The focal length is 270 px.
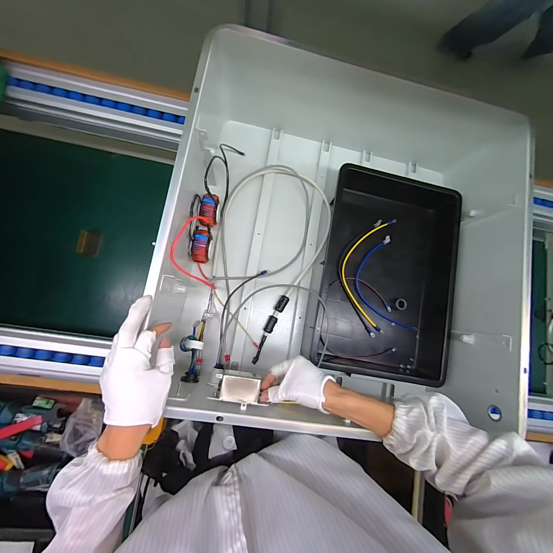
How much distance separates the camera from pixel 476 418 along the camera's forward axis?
0.495 meters

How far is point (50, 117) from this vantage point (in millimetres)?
739

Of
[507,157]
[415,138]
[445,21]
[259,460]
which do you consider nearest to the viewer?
[259,460]

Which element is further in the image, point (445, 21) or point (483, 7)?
point (445, 21)

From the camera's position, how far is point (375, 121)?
67.7cm

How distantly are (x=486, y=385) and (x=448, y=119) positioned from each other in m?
0.596

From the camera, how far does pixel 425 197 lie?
2.104 feet

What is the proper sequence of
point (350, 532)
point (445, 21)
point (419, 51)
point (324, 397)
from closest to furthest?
1. point (350, 532)
2. point (324, 397)
3. point (445, 21)
4. point (419, 51)

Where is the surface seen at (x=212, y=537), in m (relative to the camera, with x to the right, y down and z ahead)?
(-0.067, 0.272, 0.279)

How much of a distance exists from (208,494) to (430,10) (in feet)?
9.533

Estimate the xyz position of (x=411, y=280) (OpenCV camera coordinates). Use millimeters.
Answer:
(329, 10, 649)

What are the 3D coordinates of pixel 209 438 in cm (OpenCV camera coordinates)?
(-11.4, 27.7, 45.6)

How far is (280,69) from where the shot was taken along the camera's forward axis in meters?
0.574

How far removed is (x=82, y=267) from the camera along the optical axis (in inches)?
39.20

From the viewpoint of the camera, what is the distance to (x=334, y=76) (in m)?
0.615

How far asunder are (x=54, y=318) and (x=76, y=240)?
29.0cm

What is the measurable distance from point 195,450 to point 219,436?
45mm

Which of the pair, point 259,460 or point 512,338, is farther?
point 512,338

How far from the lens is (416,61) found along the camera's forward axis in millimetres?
2124

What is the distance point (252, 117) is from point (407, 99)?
38.4 centimetres

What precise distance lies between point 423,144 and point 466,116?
9.7 cm

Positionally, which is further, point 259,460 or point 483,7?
point 483,7

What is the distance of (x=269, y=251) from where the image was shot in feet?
2.045
